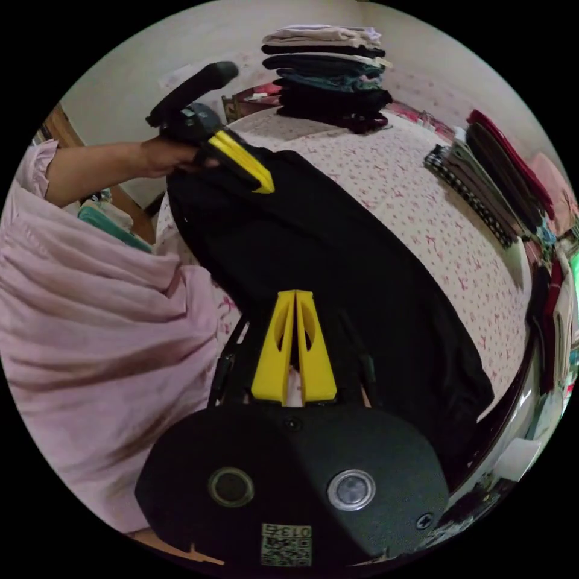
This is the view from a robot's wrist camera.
| the point at (x=352, y=177) depth beyond the point at (x=329, y=281) | 8.7cm. |
| nearest to cam (the point at (x=332, y=190)|the point at (x=240, y=286)) | The point at (x=240, y=286). |
| the point at (x=269, y=202) depth (from camera) | 33.7cm. |
| direct distance the point at (x=269, y=202)–the point at (x=329, y=281) | 21.7cm. |
